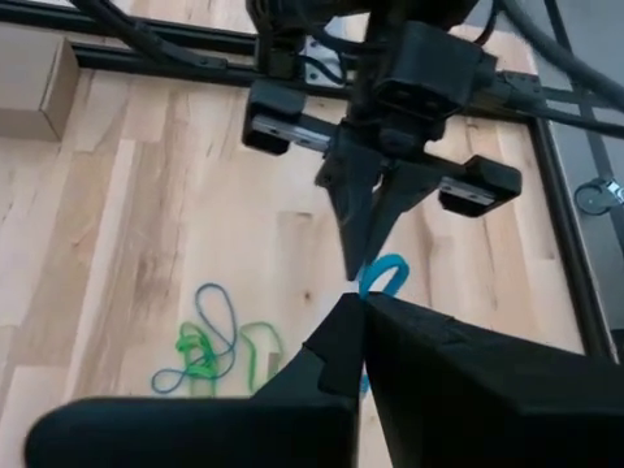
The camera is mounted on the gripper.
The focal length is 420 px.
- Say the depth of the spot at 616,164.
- about 63.6 inches
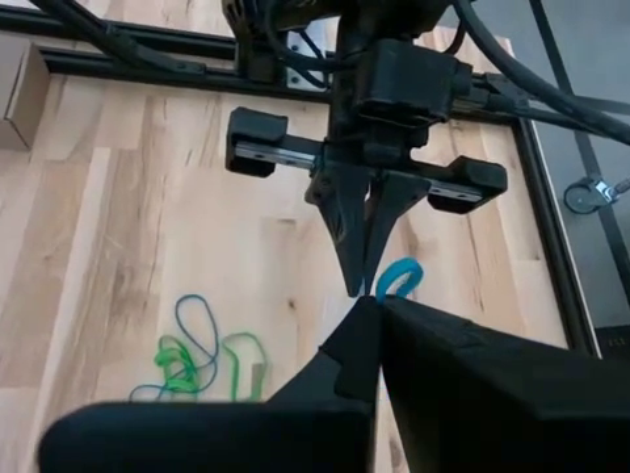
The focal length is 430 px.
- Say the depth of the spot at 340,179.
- about 10.0 inches
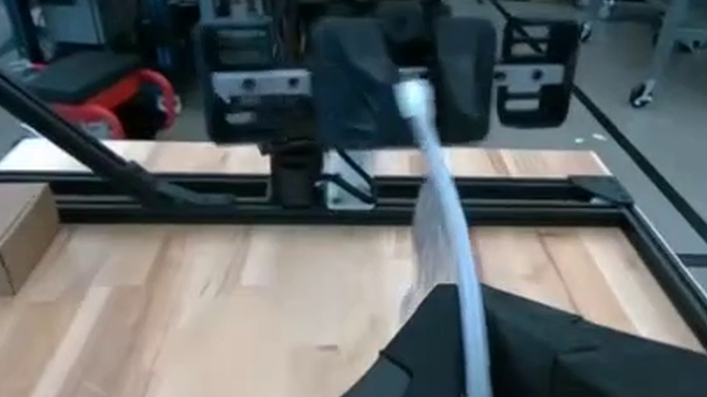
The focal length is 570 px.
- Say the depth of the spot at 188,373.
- about 17.3 inches
